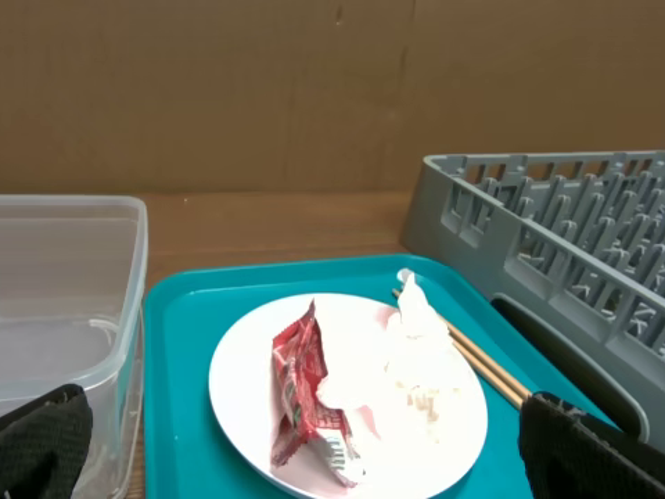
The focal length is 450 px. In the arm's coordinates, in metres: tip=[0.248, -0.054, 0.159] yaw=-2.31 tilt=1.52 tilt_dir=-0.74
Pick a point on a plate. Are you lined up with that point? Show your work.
Plate: at (259, 368)
Where the gripper would land if lowered vertically: below the image
Gap right in the image: about -0.016 m
Gap up in the image: about 0.176 m
Image right, in the arm's axes = (cos(yaw), sin(yaw)) = (cos(-2.31), sin(-2.31)) = (-0.674, -0.739)
Image up, in the arm's axes = (-sin(yaw), cos(yaw)) = (0.739, -0.674)
Move = gap right * image right + gap up * image up = -0.016 * (-0.674, -0.739) + 0.176 * (0.739, -0.674) = (0.141, -0.107) m
Goal = tip + move = (0.248, -0.054) + (0.141, -0.107) = (0.389, -0.161) m
Distance to move = sqrt(0.141^2 + (-0.107)^2) = 0.177 m
Lined up (within 0.02 m)? 0.177 >= 0.02, so no
